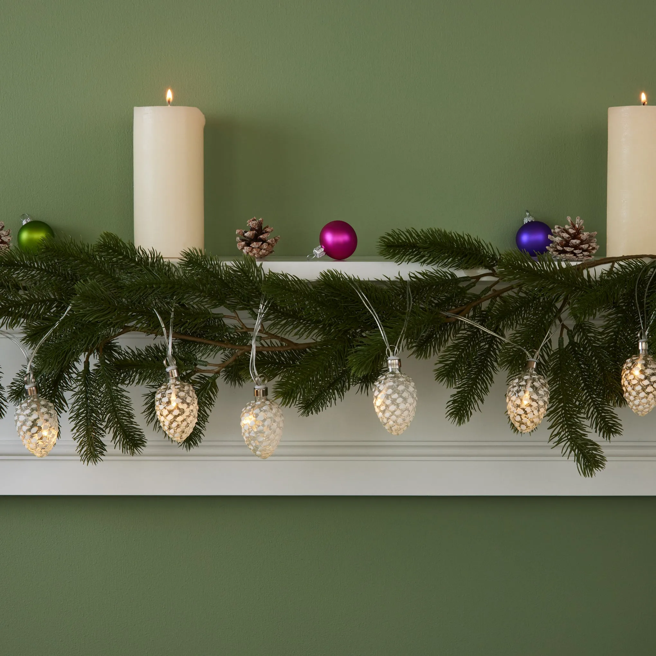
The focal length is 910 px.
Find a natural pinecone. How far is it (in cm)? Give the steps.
Location: (572, 241)
Edge pixels: (549, 238), (598, 244)
Apparent size = sqrt((598 - 549)^2 + (244 - 238)^2) = 49 px
Physical size ≈ 5.4 cm
Distance = focal length * physical size / apparent size = 910 * 5.4 / 49 = 100.3 cm
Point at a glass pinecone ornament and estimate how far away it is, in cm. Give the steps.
Location: (395, 398)
Edge pixels: (393, 357), (396, 434)
Apparent size = sqrt((396 - 393)^2 + (434 - 357)^2) = 77 px
Physical size ≈ 6.5 cm
Distance = focal length * physical size / apparent size = 910 * 6.5 / 77 = 76.8 cm
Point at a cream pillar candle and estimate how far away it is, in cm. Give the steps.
Location: (168, 178)
Edge pixels: (170, 90), (170, 257)
Apparent size = 257 - 90 = 167 px
Physical size ≈ 18.5 cm
Distance = focal length * physical size / apparent size = 910 * 18.5 / 167 = 100.8 cm
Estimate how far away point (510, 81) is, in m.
1.11
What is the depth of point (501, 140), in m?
1.11
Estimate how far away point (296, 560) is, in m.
1.15
